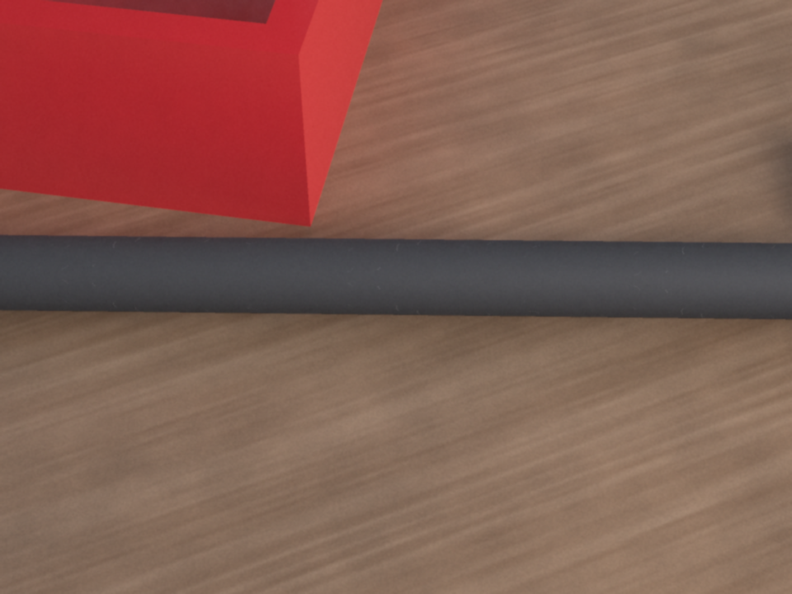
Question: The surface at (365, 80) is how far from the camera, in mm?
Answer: 589 mm.

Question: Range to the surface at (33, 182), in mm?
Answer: 544 mm.

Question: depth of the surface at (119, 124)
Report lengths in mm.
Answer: 515 mm.

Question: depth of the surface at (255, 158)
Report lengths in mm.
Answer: 515 mm.

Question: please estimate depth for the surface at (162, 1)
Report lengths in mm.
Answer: 620 mm.

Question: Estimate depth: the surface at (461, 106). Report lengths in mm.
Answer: 578 mm.

